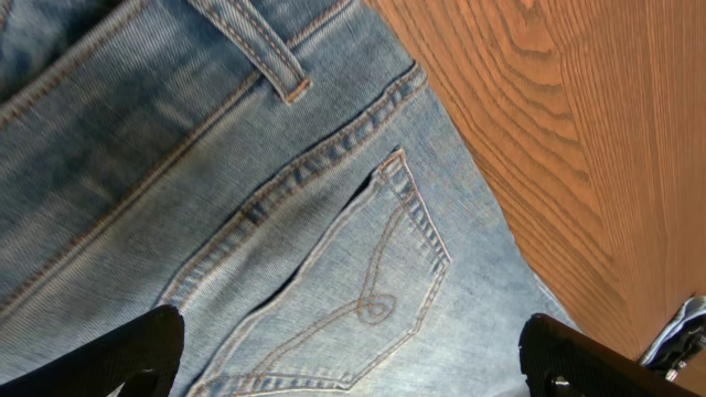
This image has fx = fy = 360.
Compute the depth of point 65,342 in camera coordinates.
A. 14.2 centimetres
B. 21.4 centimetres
A. 14.2 centimetres

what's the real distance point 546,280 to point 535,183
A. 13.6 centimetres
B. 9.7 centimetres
A. 13.6 centimetres

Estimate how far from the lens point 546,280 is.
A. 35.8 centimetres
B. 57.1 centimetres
A. 35.8 centimetres

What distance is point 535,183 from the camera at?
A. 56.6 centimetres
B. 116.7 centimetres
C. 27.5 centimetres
C. 27.5 centimetres

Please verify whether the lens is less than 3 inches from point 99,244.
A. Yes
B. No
B. No

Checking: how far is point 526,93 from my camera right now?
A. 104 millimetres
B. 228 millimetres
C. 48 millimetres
B. 228 millimetres

